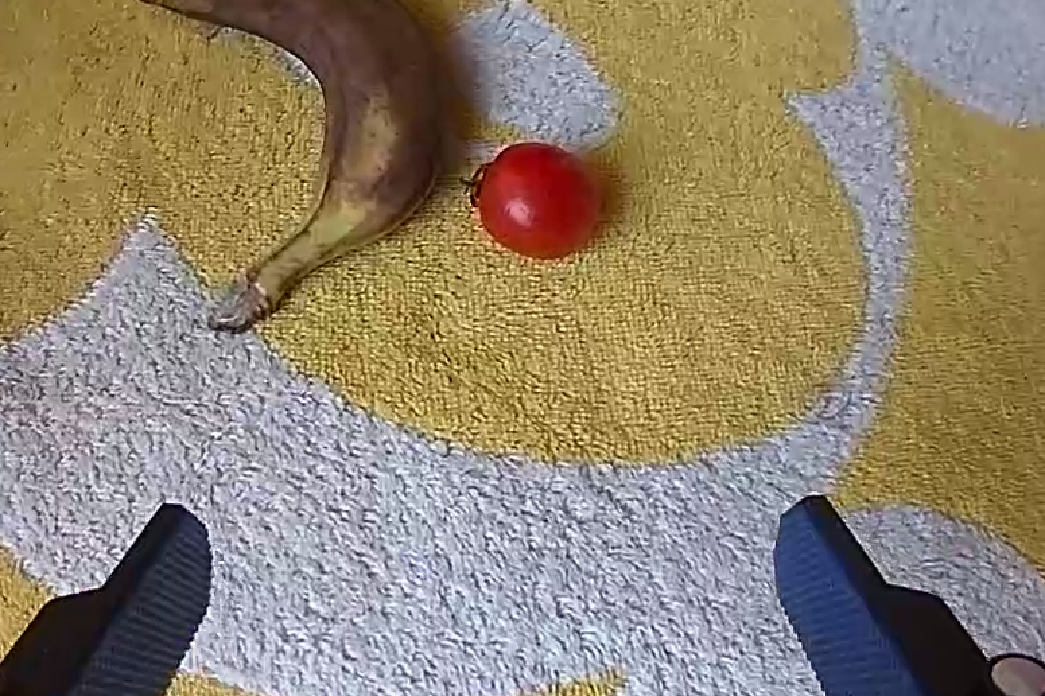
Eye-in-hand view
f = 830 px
Working rightmost-first in the camera view, which should be grasped before the other, the small red tomato at pixel (537, 201) or the banana? Answer in JSON.
Answer:
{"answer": "the small red tomato"}
If the small red tomato at pixel (537, 201) is pushed straight away from the banana, which way does the small red tomato at pixel (537, 201) slide in the image, right or left? Answer in JSON.
Answer:
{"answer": "right"}
To reach the yellow towel at pixel (703, 342) from the image centre, should the gripper move away from or towards the image's left edge? Answer in JSON.
Answer:
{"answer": "away from"}
